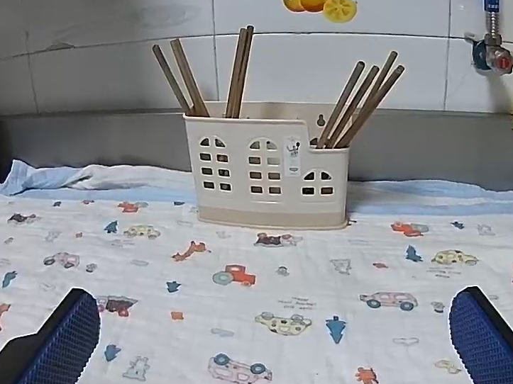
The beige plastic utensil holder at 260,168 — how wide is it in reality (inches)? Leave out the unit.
7.5
